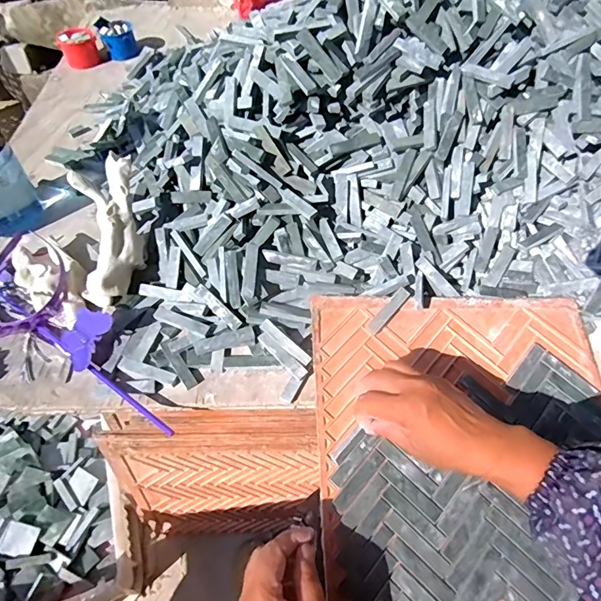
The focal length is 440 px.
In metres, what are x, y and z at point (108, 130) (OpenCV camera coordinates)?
(-0.298, -0.263, 0.684)

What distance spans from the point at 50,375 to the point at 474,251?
48.6 cm

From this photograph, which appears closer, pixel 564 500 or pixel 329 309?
pixel 564 500

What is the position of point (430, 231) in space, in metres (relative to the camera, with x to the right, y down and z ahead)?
(0.150, -0.080, 0.510)

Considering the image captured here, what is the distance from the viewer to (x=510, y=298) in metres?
0.49

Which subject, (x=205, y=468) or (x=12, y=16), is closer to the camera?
(x=205, y=468)

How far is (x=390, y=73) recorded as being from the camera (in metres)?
0.50

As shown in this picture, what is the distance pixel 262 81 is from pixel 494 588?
1.784 ft

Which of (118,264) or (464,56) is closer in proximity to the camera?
(118,264)

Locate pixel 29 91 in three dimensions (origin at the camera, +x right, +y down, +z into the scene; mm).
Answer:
(-698, -538, 1136)

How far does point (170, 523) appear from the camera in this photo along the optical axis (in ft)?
2.55

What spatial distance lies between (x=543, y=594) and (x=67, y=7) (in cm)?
134.9

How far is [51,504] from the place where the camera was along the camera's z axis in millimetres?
744

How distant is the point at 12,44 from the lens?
41.13 inches

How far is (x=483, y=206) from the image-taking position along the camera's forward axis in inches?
21.52

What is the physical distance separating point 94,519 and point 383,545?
59.4cm

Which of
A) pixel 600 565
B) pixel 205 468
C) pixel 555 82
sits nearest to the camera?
pixel 600 565

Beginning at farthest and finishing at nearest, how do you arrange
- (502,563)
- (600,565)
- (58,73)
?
(58,73) > (502,563) > (600,565)

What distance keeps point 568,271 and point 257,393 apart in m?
0.38

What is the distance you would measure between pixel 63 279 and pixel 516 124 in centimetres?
55.8

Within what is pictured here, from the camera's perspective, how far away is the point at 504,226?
0.53 metres

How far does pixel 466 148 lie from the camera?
1.728 ft

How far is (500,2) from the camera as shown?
0.50m
